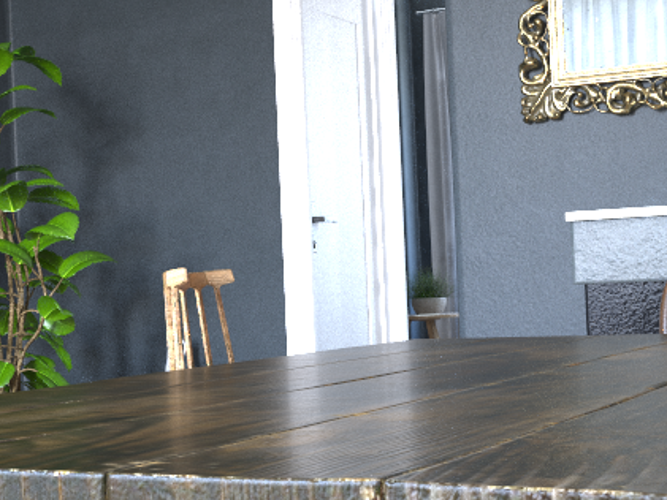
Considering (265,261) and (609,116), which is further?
(265,261)

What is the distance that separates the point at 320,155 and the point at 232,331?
0.84 metres

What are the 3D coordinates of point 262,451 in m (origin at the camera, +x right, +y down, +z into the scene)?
(-0.04, 0.12, 0.81)

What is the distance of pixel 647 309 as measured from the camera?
3311 millimetres

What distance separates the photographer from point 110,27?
6.03 metres

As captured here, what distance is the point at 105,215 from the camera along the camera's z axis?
603 centimetres

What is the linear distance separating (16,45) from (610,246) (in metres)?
3.69

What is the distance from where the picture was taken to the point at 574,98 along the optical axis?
399cm

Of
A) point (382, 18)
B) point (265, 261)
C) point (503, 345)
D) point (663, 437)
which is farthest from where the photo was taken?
point (382, 18)

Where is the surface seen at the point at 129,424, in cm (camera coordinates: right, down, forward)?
(-15, 13, 100)

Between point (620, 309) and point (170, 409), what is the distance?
2.35 metres

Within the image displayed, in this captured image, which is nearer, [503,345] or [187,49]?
[503,345]

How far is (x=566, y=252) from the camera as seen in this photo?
13.1 ft

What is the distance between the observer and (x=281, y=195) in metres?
5.62

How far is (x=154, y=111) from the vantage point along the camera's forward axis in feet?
19.5

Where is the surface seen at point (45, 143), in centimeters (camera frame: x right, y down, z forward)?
(-128, -48, 618)

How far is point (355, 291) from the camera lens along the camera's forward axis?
6.18m

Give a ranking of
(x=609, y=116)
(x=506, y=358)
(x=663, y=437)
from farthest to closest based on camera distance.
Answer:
(x=609, y=116) → (x=506, y=358) → (x=663, y=437)

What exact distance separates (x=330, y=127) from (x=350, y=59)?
40 cm

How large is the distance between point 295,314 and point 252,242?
36 cm

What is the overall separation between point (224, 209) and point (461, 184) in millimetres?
1847

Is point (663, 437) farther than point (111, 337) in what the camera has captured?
No

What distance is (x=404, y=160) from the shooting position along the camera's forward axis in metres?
10.4
